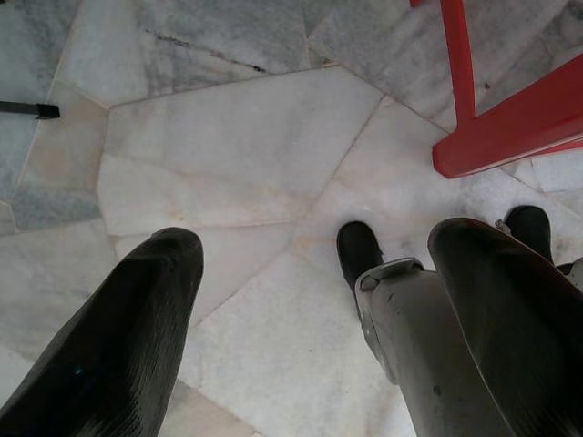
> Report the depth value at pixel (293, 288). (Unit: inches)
25.4 inches
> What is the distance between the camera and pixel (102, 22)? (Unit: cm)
63.4 centimeters
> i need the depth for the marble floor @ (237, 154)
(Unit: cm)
63.6 centimeters
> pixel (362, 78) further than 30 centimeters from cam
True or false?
true
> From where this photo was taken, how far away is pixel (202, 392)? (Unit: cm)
67.2 centimeters
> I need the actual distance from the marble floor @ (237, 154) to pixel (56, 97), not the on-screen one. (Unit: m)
0.341 meters
